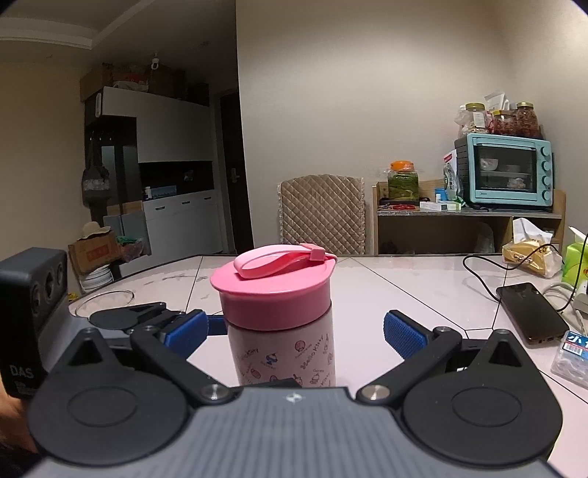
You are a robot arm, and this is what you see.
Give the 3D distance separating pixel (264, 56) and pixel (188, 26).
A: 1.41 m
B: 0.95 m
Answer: B: 0.95 m
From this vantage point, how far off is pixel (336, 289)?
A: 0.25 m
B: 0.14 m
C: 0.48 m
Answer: C: 0.48 m
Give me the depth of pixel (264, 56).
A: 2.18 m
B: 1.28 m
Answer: B: 1.28 m
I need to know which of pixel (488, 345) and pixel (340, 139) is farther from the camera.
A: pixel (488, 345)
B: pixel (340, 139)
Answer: B: pixel (340, 139)
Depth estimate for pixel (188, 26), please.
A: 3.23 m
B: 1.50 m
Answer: B: 1.50 m
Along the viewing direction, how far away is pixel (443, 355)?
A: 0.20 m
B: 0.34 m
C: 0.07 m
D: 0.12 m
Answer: C: 0.07 m
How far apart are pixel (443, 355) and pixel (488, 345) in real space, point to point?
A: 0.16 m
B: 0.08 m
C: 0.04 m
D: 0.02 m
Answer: D: 0.02 m
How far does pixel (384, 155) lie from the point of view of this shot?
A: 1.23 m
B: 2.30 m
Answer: A: 1.23 m
